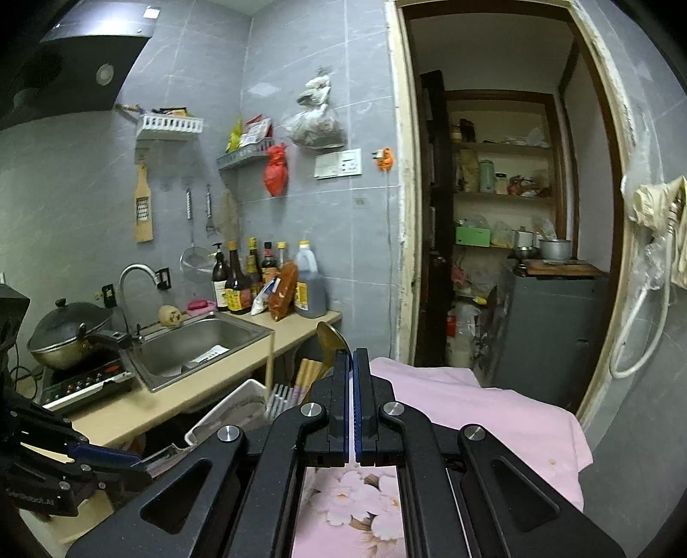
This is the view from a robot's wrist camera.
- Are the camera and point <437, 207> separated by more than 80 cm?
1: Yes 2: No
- 1: Yes
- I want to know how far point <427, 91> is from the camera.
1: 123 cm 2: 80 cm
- 1: 123 cm
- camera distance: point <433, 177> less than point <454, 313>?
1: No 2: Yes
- 2: Yes
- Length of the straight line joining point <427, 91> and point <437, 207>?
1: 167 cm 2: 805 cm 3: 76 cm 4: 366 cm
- 3: 76 cm
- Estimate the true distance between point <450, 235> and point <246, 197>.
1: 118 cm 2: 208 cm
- 1: 118 cm
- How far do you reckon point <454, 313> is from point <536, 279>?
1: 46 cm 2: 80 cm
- 2: 80 cm
